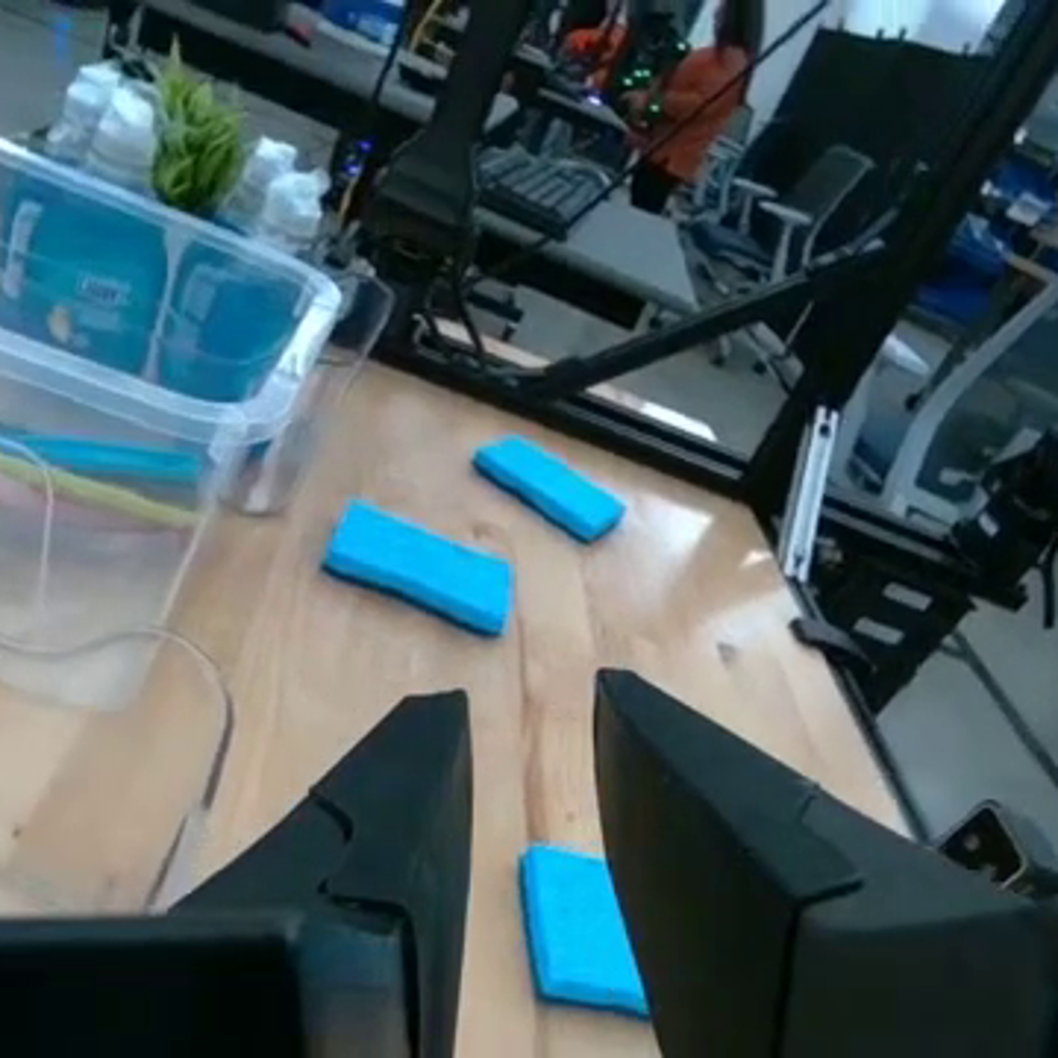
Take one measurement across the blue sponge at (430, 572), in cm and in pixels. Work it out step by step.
True size ≈ 10.3 cm
Opposite edges: (337, 532), (510, 606)
Size in the image = √((510 - 337)² + (606 - 532)²) = 188 px
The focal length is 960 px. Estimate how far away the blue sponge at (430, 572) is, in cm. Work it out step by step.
Depth = focal length × true size / size in the image = 960 × 10.3 / 188 = 52.6 cm
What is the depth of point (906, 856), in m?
0.064
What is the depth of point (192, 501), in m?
0.315
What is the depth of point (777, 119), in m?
5.000
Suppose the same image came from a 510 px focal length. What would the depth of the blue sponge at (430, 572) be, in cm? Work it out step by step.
Depth = focal length × true size / size in the image = 510 × 10.3 / 188 = 27.9 cm
